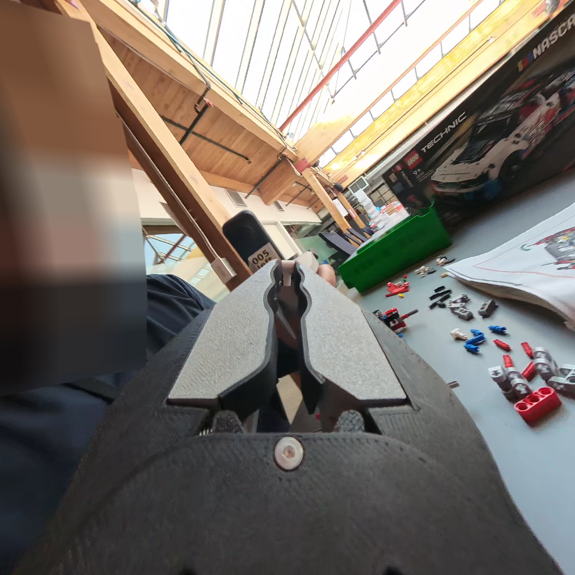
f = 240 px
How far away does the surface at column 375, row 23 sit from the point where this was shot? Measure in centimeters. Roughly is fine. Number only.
388
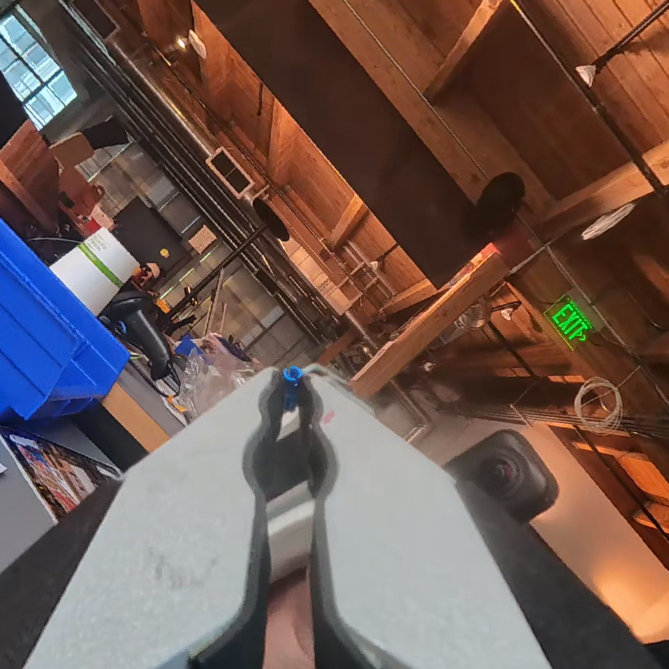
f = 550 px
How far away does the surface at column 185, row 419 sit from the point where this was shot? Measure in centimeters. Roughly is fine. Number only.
83
